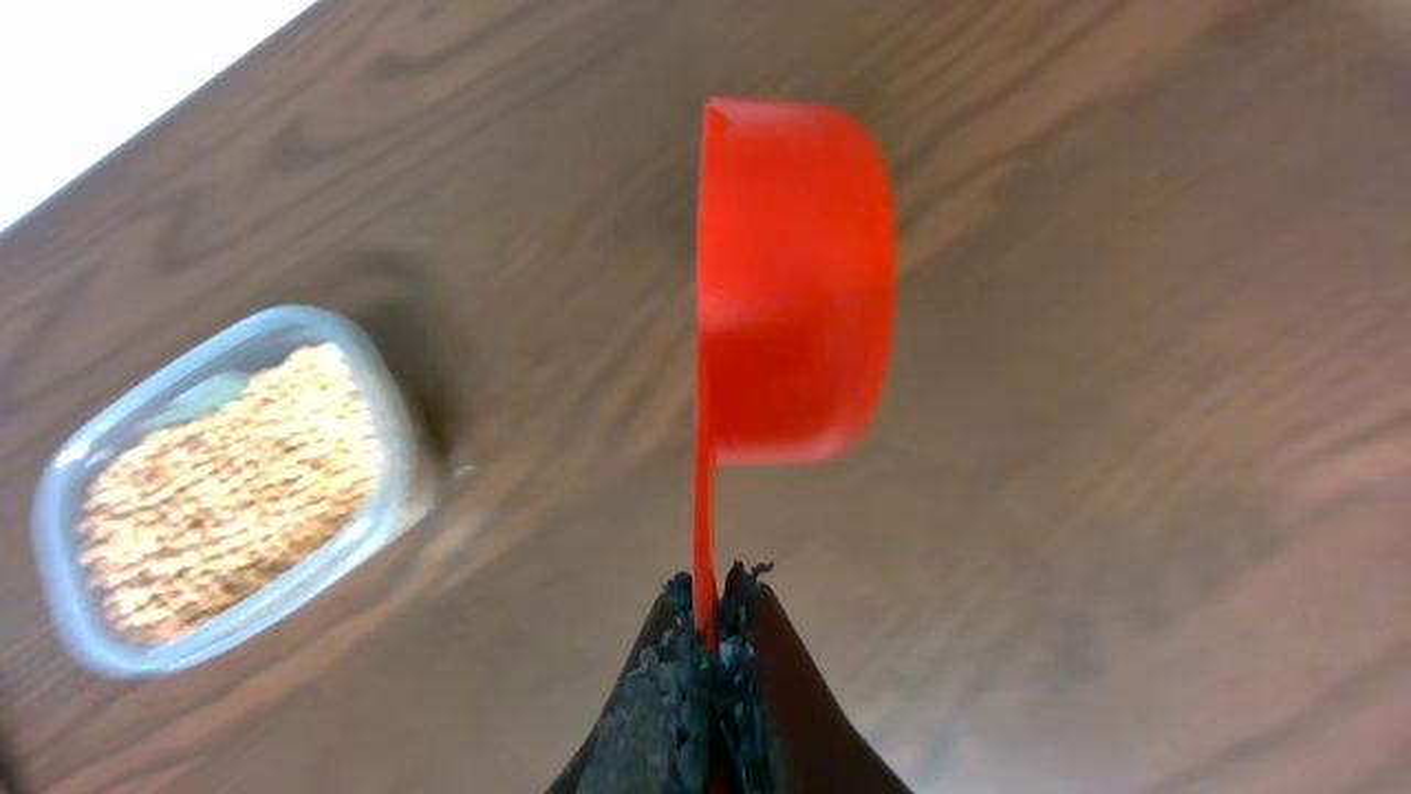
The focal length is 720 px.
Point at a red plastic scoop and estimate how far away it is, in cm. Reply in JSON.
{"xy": [796, 245], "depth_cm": 10.3}
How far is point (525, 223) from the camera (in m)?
0.379
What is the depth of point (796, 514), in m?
0.321
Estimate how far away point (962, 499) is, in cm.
30.9
